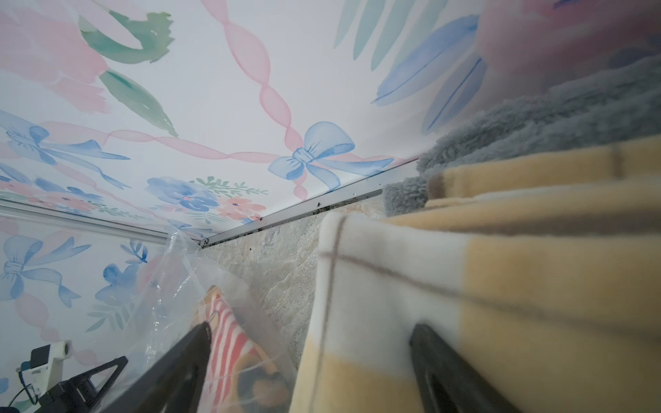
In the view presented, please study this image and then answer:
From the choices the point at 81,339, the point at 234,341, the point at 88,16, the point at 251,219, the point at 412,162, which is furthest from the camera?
the point at 81,339

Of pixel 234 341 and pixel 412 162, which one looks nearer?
pixel 412 162

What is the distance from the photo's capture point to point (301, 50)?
18.2 centimetres

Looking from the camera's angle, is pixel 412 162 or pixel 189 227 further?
pixel 189 227

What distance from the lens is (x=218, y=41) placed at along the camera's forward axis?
18.2 cm

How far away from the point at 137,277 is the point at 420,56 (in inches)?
34.94

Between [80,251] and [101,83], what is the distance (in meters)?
0.65

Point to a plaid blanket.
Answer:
[429, 286]

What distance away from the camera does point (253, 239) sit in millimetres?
519

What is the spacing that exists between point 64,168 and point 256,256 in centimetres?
36.5

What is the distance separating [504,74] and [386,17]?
4.18 inches

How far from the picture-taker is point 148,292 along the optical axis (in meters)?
0.71

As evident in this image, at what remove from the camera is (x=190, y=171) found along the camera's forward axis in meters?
0.37

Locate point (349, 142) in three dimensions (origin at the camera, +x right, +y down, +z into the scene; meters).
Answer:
(0.038, -0.070, 0.272)

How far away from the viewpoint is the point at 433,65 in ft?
0.59

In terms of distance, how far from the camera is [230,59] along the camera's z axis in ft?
0.64

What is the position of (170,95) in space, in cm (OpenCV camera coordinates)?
(-14.9, -10.6, 23.6)

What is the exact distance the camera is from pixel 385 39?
0.17 metres
